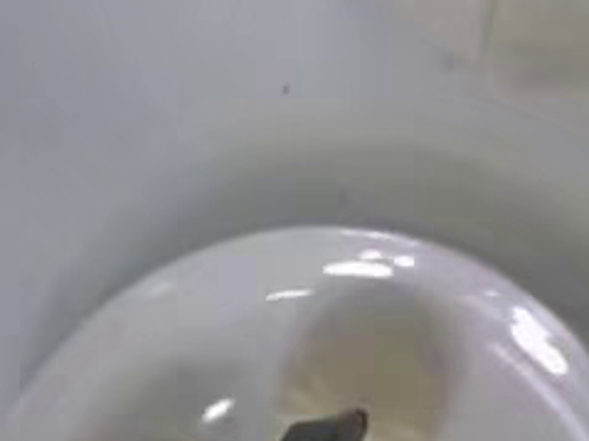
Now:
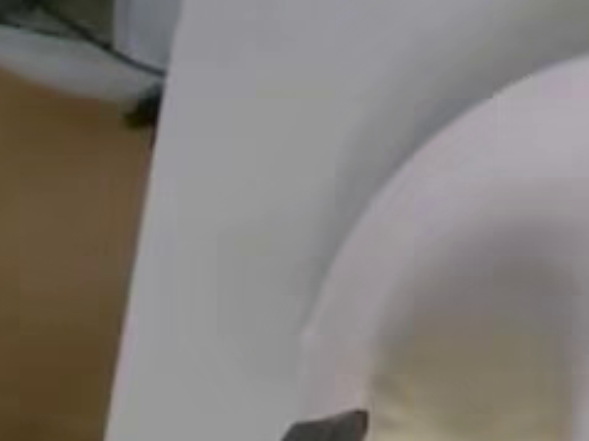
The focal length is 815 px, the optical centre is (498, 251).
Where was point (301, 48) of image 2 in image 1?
[19, 196]
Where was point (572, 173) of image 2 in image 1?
[247, 323]
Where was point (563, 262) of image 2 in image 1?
[236, 397]
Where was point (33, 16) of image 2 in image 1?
out of view
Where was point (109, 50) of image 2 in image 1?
out of view
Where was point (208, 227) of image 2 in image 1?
out of view
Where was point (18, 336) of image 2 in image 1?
out of view
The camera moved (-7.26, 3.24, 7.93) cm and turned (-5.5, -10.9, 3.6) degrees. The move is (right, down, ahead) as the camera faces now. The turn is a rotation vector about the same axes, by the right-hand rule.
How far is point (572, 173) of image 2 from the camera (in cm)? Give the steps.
In image 1: (247, 323)
Lens distortion: small
With the camera's turn undone = (247, 323) rotated by (5.5, 10.9, -3.6) degrees = (412, 253)
Parallax in x = 412 - 572 = -160 px
Pixels from centre = 412 - 498 = -86 px
Depth = (focal length * move right - pixels from centre * move ahead) / parallax = (815 * (-7.26) - (-86) * 7.93) / (-160) = (-5916.9 - (-681.98)) / (-160) = -5234.92 / (-160) = 32.7 cm
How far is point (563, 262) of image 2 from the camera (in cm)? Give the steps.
In image 1: (236, 397)
Lens distortion: small
With the camera's turn undone = (236, 397) rotated by (5.5, 10.9, -3.6) degrees = (408, 324)
Parallax in x = 408 - 563 = -155 px
Pixels from centre = 408 - 498 = -90 px
Depth = (focal length * move right - pixels from centre * move ahead) / parallax = (815 * (-7.26) - (-90) * 7.93) / (-155) = (-5916.9 - (-713.7)) / (-155) = -5203.2 / (-155) = 33.6 cm
